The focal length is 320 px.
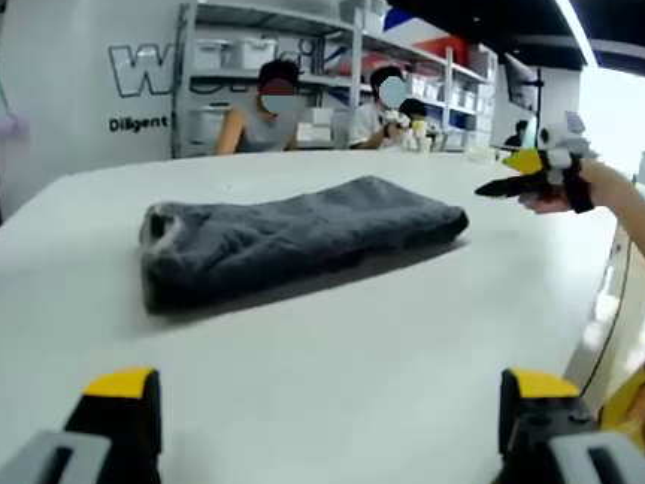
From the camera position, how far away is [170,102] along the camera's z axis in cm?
249.1

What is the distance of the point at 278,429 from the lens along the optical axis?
5.21 inches

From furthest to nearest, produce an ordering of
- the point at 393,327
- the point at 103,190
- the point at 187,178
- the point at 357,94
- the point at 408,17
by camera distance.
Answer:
the point at 408,17 → the point at 357,94 → the point at 187,178 → the point at 103,190 → the point at 393,327

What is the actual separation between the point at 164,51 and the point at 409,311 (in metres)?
3.133

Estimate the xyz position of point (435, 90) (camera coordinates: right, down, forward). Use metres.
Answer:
(1.625, -2.216, 4.021)

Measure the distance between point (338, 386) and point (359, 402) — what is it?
0.016 metres

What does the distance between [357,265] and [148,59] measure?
3.030 metres

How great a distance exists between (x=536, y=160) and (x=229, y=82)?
3.019 metres

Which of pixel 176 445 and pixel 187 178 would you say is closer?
pixel 176 445

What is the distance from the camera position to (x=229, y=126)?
1.562m

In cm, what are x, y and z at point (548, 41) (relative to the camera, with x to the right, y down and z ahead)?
(416.1, -373.8, 382.5)

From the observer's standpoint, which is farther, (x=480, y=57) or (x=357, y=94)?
(x=480, y=57)

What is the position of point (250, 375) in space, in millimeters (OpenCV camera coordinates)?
(-42, 76, 166)

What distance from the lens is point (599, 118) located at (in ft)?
12.393

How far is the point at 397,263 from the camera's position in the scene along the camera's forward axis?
12.26 inches

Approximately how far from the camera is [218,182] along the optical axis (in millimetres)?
653

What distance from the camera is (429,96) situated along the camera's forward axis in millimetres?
3986

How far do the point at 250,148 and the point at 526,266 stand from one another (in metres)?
1.609

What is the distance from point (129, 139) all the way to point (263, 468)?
3.032m

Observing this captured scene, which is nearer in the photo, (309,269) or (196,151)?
(309,269)

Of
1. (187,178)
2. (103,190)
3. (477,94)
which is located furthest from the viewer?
(477,94)

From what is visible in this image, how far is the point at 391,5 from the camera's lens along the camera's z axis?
11.762 ft

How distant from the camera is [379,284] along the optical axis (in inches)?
10.67
